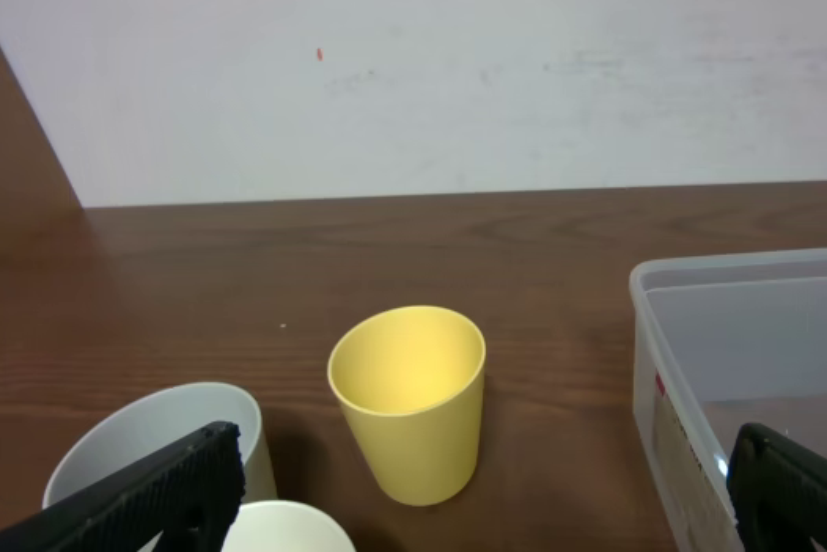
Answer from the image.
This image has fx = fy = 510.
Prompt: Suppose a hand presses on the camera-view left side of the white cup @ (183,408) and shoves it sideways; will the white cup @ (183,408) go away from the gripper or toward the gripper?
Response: Toward the gripper.

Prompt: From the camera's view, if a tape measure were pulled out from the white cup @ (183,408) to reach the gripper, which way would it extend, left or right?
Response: Right.

